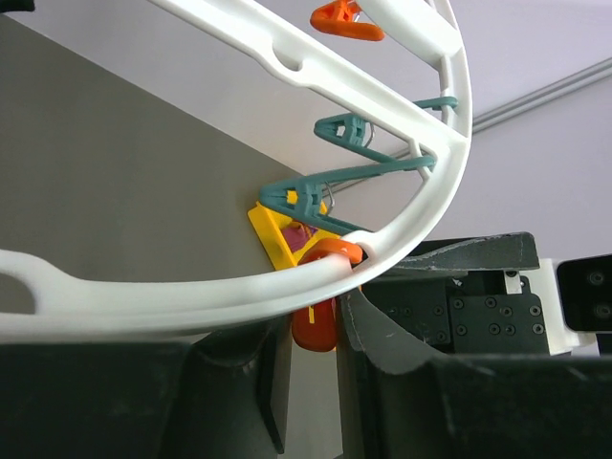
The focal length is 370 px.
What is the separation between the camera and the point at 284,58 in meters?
0.11

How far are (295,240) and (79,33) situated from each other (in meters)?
0.56

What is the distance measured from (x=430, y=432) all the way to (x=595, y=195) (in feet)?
3.14

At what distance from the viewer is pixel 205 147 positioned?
2.502 ft

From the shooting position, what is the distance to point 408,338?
82mm

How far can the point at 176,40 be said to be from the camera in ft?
1.95

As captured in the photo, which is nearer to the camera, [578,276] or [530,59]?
[578,276]

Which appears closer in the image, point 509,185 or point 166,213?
point 166,213

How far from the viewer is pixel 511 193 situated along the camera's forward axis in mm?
875

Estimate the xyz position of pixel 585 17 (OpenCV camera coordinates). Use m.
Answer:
(0.501, -0.387, 0.674)

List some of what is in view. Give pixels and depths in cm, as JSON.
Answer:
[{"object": "orange clip", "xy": [315, 320], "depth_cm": 11.3}]

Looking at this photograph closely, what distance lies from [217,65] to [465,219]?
2.167 ft

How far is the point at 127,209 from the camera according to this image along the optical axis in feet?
1.87

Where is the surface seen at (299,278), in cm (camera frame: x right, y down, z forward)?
(-0.3, 1.3, 10.1)

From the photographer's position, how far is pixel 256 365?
2.64 inches

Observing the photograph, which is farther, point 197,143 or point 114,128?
point 197,143

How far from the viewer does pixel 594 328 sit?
20.1cm

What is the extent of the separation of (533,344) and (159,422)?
220mm
